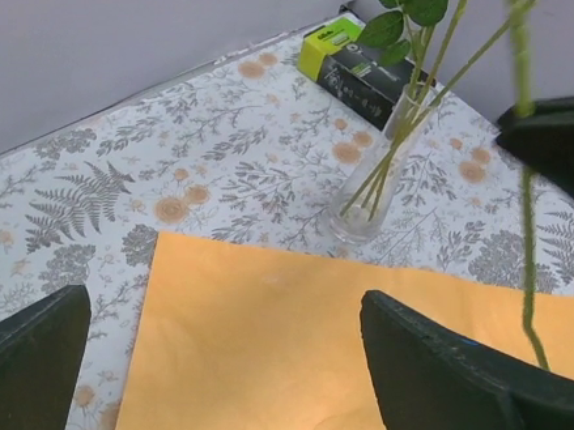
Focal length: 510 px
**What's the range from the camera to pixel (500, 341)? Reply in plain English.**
Somewhere near 603 mm.

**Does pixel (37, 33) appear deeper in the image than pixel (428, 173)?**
no

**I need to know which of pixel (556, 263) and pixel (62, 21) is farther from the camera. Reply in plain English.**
My answer is pixel (556, 263).

